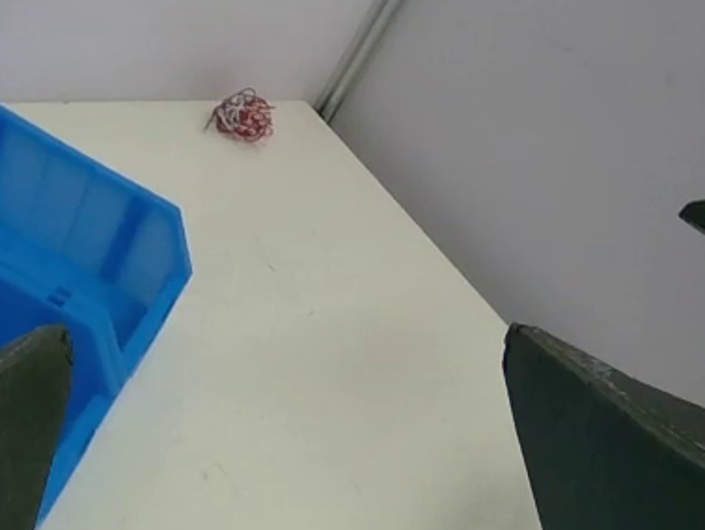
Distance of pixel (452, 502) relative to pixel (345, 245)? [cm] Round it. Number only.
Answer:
33
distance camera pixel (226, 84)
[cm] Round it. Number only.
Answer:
97
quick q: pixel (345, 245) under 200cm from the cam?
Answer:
Yes.
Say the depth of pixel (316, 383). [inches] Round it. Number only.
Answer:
28
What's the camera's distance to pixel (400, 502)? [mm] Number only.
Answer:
659
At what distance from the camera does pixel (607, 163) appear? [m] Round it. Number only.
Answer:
0.90
